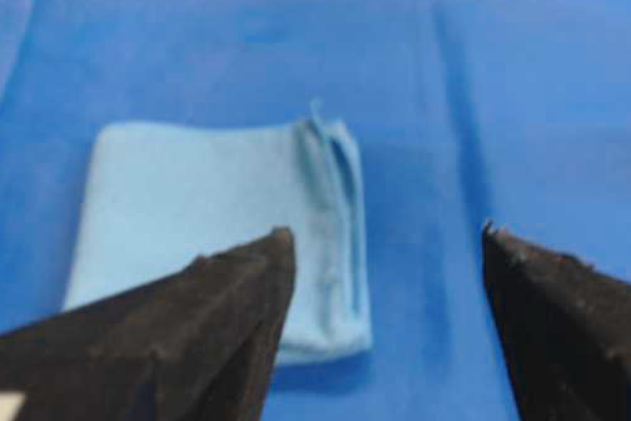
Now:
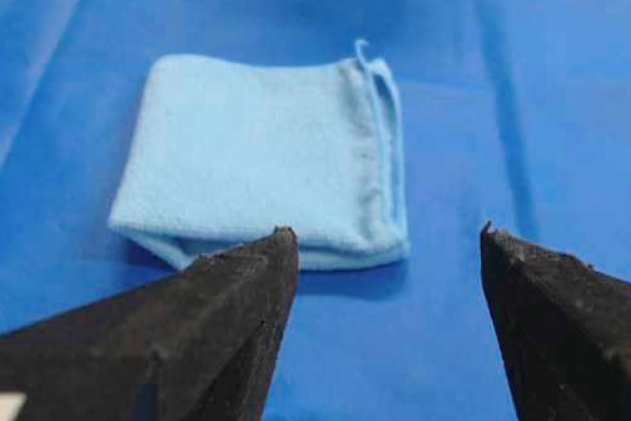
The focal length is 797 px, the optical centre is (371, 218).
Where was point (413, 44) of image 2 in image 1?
[372, 90]
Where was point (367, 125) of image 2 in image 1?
[325, 197]
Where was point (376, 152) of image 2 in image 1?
[335, 229]
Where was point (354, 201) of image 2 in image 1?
[314, 286]
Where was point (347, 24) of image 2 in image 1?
[303, 69]
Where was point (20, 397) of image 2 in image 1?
on the gripper
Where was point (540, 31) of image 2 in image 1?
[503, 69]
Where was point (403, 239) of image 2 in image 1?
[365, 330]
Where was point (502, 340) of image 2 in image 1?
on the gripper
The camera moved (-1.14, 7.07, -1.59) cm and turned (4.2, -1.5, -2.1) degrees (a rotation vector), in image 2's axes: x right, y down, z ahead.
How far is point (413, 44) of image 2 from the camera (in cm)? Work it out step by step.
In image 1: (372, 90)
Lens distortion: small
Corrected for the turn = (372, 90) rotated by (-4.2, 1.5, 2.1) degrees = (396, 150)
Disparity in y = 150 − 44 = 106 px
Pixels from centre = 150 − 218 = -68 px
Depth = (focal length × move down − pixels from centre × move ahead) ÷ disparity = (797 × 7.07 − (-68) × (-1.59)) ÷ 106 = (5634.79 − 108.12) ÷ 106 = 5526.67 ÷ 106 = 52.1 cm
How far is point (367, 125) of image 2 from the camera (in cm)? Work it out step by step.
In image 1: (325, 197)
Lens distortion: small
Corrected for the turn = (325, 197) rotated by (-4.2, 1.5, 2.1) degrees = (346, 254)
Disparity in y = 254 − 125 = 129 px
Pixels from centre = 254 − 218 = 36 px
Depth = (focal length × move down − pixels from centre × move ahead) ÷ disparity = (797 × 7.07 − 36 × (-1.59)) ÷ 129 = (5634.79 − (-57.24)) ÷ 129 = 5692.03 ÷ 129 = 44.1 cm
